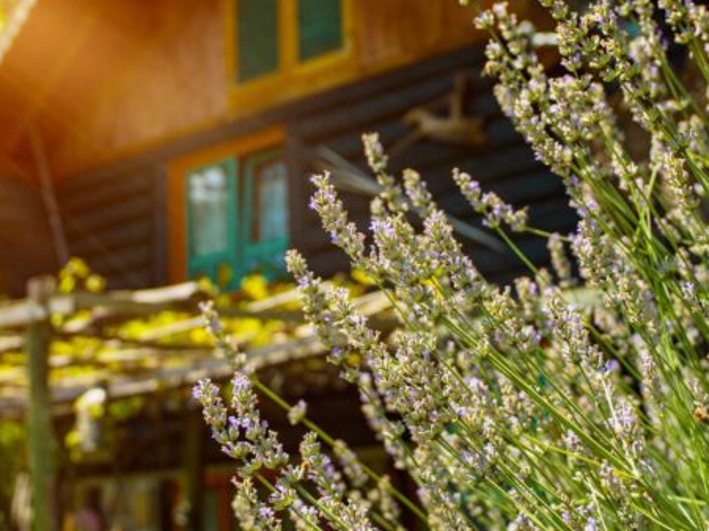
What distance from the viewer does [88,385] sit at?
785cm

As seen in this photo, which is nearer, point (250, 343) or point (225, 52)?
point (250, 343)

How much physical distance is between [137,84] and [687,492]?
9832 millimetres

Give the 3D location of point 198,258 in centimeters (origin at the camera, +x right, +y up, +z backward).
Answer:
(-134, 6, -1032)

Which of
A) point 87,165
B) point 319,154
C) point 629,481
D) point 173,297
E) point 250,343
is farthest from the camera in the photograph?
point 87,165

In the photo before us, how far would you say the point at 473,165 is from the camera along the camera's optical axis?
8.22m

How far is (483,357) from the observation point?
1.85 m

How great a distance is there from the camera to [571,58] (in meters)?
1.84

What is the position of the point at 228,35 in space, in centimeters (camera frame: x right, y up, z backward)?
(-107, 197, -1018)

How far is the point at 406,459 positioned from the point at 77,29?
942 cm

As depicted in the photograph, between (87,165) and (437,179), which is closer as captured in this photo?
(437,179)

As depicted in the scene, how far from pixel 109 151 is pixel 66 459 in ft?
10.5

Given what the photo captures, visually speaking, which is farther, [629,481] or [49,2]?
[49,2]

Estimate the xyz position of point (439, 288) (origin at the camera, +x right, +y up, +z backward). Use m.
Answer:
(0.13, -0.03, -1.76)

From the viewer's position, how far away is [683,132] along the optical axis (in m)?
1.74

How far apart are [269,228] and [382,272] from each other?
7.94 metres

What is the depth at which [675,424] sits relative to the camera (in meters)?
1.97

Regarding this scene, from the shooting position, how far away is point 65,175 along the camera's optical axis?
11.5m

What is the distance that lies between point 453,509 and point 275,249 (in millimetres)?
7992

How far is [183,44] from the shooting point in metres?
10.6

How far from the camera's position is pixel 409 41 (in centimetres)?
864

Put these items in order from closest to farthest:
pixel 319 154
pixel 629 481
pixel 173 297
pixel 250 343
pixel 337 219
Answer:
pixel 629 481 → pixel 337 219 → pixel 173 297 → pixel 250 343 → pixel 319 154

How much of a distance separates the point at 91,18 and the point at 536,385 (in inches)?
391
